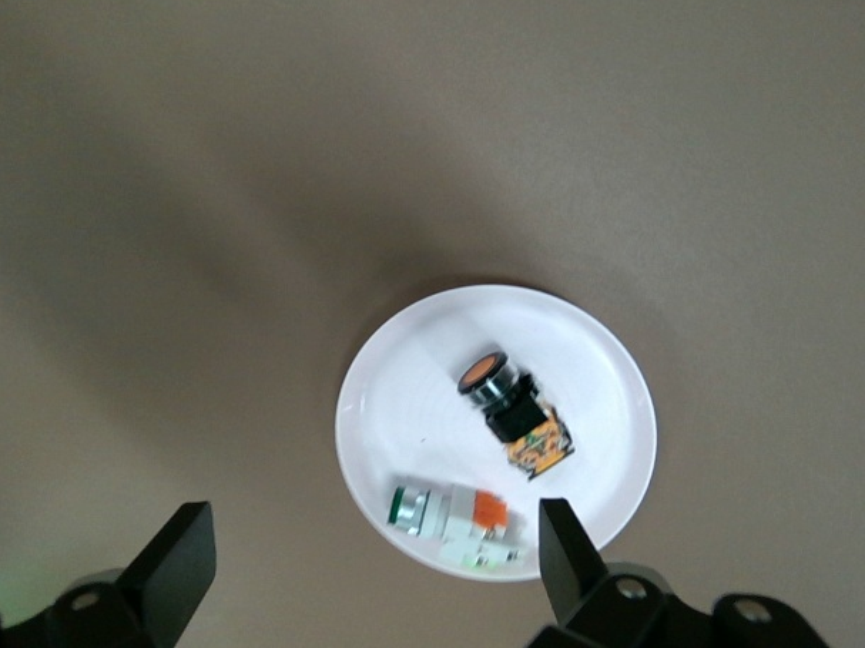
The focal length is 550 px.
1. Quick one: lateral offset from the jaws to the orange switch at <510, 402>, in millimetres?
66 to the right
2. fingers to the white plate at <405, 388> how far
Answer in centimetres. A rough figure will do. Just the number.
17
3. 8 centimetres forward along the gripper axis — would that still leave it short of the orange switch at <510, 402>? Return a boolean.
true
